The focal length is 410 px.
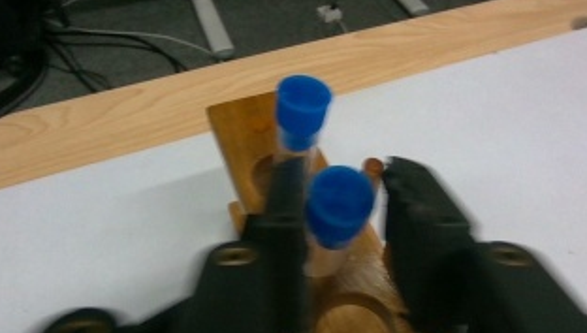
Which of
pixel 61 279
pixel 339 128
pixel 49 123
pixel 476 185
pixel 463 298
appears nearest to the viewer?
pixel 463 298

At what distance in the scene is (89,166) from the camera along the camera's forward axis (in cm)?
26.4

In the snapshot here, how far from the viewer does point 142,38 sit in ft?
4.72

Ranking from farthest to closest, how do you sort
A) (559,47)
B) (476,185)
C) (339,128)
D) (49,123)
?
(559,47), (49,123), (339,128), (476,185)

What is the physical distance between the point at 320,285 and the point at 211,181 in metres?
0.16

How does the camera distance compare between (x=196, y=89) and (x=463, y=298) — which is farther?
(x=196, y=89)

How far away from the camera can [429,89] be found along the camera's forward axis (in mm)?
310

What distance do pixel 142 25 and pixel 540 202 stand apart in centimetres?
152.5

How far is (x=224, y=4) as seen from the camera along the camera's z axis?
1.57 metres

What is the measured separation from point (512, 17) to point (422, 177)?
0.41m

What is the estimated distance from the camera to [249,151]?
15.5cm

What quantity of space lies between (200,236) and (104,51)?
1.38 m

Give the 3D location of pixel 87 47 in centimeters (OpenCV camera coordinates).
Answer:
(-69.7, -40.1, 141.9)

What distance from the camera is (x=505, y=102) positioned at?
30.1cm

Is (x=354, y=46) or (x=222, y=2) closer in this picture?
(x=354, y=46)

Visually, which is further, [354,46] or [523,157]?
[354,46]

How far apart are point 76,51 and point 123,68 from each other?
0.20 metres

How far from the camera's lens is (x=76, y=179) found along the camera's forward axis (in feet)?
0.84

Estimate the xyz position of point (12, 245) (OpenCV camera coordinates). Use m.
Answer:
(-0.156, 0.044, 0.230)

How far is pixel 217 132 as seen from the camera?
16.4 centimetres

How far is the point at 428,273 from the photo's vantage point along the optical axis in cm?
7.0

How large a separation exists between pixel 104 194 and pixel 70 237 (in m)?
0.03

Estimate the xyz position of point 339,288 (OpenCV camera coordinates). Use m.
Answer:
(0.012, 0.032, 0.105)
